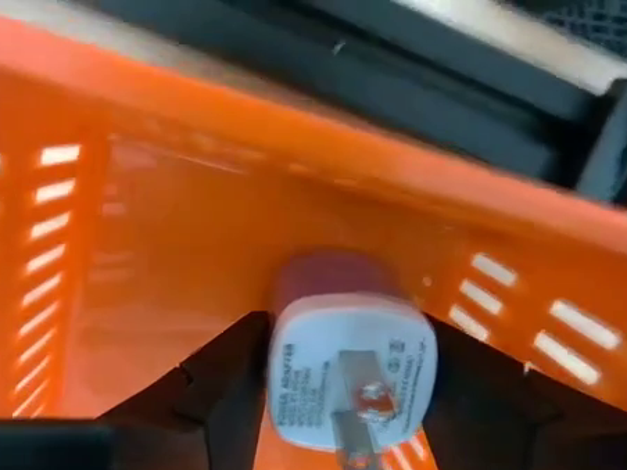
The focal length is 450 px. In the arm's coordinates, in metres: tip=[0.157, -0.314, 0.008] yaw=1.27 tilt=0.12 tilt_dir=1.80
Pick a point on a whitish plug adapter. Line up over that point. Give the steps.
Whitish plug adapter: at (353, 355)
Going straight down, the gripper lands at: (335, 327)
Offset right in the picture ≈ -0.003 m
Offset up in the picture ≈ 0.010 m (measured parallel to the ground, though from here the point appears below the landing spot)
Picture right, in the arm's axes = (cos(yaw), sin(yaw)) = (cos(1.27), sin(1.27)) = (0.296, 0.955)
Picture up, in the arm's axes = (-sin(yaw), cos(yaw)) = (-0.955, 0.296)
Move = offset right · picture right + offset up · picture up = -0.003 · (0.296, 0.955) + 0.010 · (-0.955, 0.296) = (-0.010, 0.000) m
Goal = tip + move = (0.157, -0.314) + (-0.010, 0.000) = (0.147, -0.314) m
Length of the move = √((-0.010)² + 0.000²) = 0.010 m
Lined up to begin with (within 0.02 m)? 0.010 < 0.02, so yes
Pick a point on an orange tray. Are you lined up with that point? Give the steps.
Orange tray: at (88, 198)
Going straight down, the gripper lands at: (335, 327)
Offset right in the picture ≈ -0.054 m
Offset up in the picture ≈ 0.032 m
Picture right, in the arm's axes = (cos(yaw), sin(yaw)) = (cos(1.27), sin(1.27)) = (0.296, 0.955)
Picture up, in the arm's axes = (-sin(yaw), cos(yaw)) = (-0.955, 0.296)
Move = offset right · picture right + offset up · picture up = -0.054 · (0.296, 0.955) + 0.032 · (-0.955, 0.296) = (-0.047, -0.042) m
Goal = tip + move = (0.157, -0.314) + (-0.047, -0.042) = (0.110, -0.356) m
Length of the move = √((-0.047)² + (-0.042)²) = 0.063 m
Lined up (within 0.02 m)? 0.063 ≥ 0.02, so no
